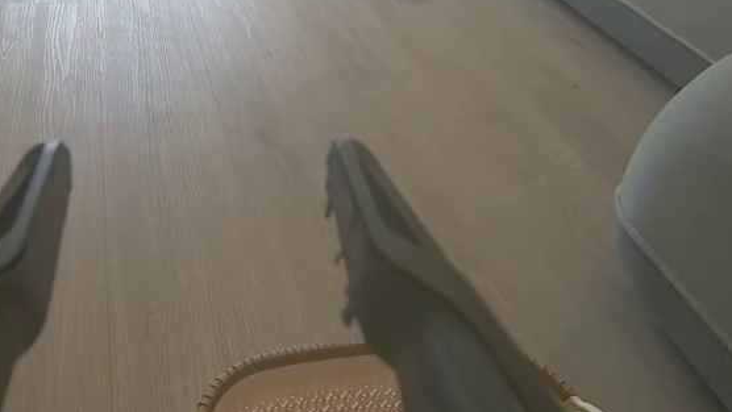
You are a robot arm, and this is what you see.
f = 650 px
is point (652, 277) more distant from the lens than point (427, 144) no
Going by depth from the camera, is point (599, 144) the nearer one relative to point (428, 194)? no
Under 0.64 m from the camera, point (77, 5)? no
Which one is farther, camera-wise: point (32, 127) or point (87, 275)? point (32, 127)
